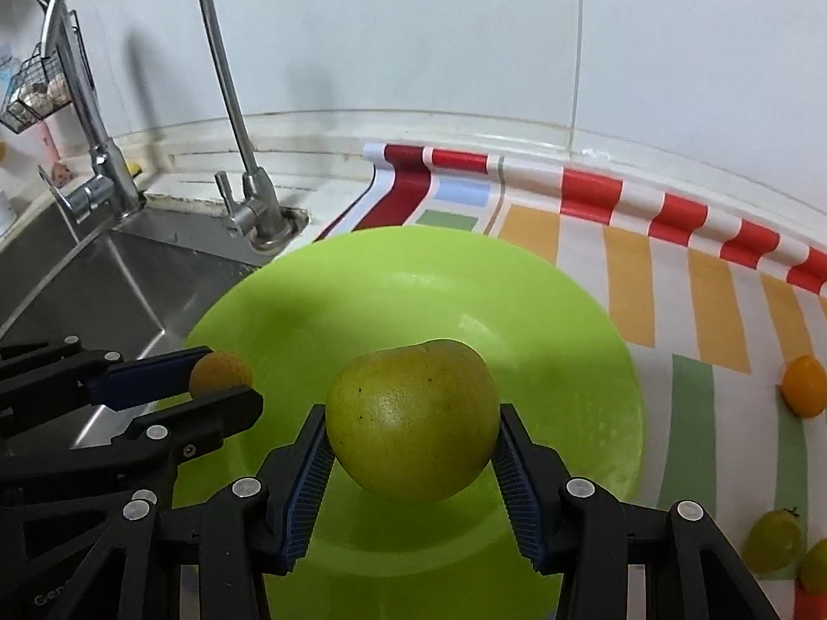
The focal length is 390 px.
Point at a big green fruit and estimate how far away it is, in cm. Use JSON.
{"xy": [411, 416], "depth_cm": 8.8}
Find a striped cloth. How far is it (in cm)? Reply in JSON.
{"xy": [715, 298], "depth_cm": 20.0}
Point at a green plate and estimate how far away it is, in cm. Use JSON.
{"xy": [390, 582], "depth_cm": 11.0}
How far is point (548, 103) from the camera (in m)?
0.237
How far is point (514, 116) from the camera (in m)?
0.254
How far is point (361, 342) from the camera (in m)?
0.195
